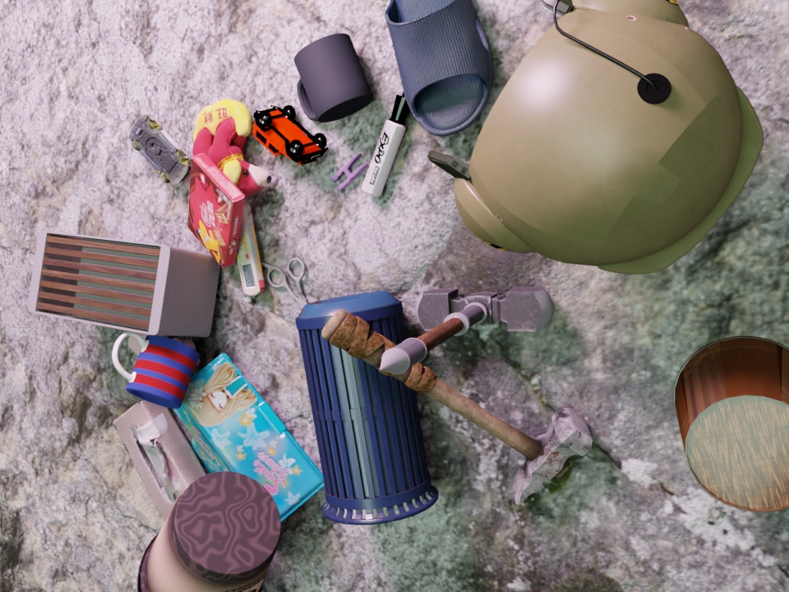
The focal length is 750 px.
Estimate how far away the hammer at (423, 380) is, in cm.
81.9
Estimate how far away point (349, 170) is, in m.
0.92
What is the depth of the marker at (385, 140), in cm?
88.8
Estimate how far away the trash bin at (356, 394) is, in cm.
89.4
